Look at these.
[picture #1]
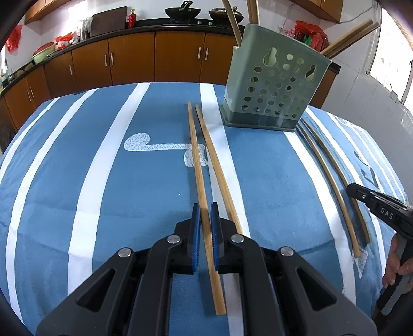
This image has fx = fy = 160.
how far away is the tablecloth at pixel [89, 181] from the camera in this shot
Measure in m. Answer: 0.133 m.
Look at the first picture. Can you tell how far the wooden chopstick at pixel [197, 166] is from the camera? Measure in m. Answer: 0.161 m.
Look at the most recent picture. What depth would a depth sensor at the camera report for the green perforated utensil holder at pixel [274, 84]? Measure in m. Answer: 0.172 m.
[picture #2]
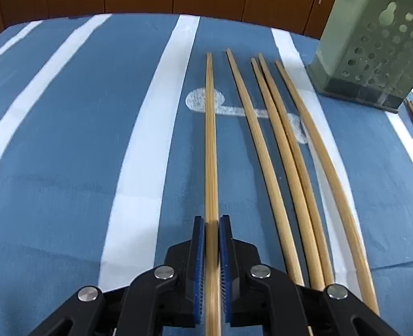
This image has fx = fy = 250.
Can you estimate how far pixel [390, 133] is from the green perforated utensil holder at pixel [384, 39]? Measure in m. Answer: 0.102 m.
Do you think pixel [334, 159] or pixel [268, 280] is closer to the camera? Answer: Pixel [268, 280].
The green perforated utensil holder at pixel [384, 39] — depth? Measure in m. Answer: 0.166 m.
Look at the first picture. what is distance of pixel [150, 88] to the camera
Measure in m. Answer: 0.273 m.
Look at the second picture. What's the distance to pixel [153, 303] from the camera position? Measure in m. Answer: 0.061 m.
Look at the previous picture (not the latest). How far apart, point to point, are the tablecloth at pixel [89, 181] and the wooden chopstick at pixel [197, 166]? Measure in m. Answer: 0.116 m.
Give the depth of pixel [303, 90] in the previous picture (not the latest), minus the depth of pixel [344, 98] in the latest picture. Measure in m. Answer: -0.052 m.
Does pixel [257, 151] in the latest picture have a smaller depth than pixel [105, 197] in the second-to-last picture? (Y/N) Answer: N.
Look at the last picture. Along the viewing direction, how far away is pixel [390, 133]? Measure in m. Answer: 0.214 m.
